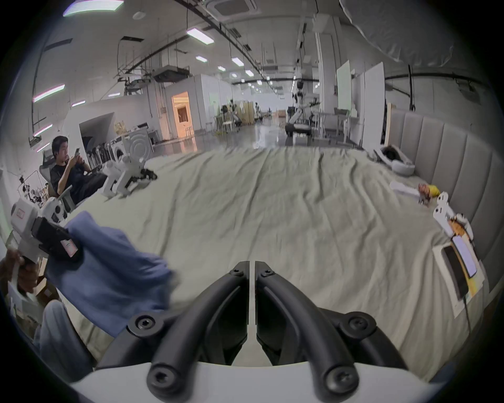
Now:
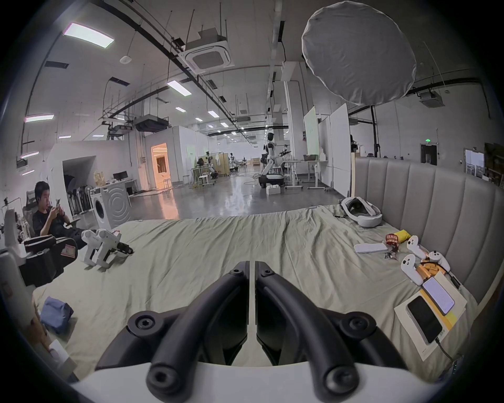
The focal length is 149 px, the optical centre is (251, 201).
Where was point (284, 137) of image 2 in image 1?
[314, 91]
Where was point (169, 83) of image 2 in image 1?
[189, 32]
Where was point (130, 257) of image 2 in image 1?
[153, 182]
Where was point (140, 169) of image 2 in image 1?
[161, 119]
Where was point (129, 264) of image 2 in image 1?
[152, 188]
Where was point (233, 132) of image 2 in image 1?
[259, 81]
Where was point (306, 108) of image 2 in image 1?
[339, 62]
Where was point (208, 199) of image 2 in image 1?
[231, 145]
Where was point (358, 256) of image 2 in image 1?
[395, 192]
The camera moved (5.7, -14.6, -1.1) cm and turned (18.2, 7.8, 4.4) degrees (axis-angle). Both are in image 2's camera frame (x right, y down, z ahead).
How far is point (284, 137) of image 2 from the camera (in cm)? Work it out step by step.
In image 1: (314, 91)
Lens distortion: too large to triangulate
Depth by eye ~ 650.6 cm
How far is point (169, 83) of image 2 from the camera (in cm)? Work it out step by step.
In image 1: (189, 32)
Lens distortion: too large to triangulate
Depth by eye ~ 287.6 cm
